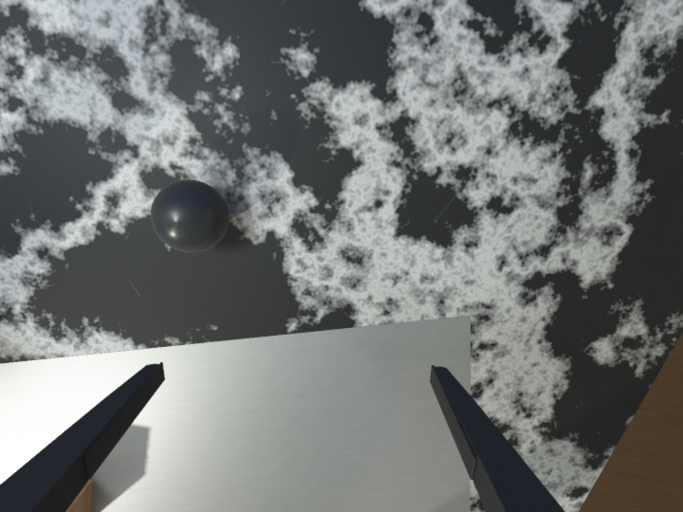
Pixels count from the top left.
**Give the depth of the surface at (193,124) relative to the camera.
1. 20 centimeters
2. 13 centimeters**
1

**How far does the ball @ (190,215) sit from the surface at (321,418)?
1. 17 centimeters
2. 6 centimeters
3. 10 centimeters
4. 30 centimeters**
1

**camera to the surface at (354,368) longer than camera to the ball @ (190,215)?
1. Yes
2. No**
1

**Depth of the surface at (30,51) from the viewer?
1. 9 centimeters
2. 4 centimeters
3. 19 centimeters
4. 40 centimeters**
3

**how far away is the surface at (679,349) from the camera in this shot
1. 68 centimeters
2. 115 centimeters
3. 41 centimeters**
2

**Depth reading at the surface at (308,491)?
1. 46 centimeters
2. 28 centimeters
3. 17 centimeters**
2

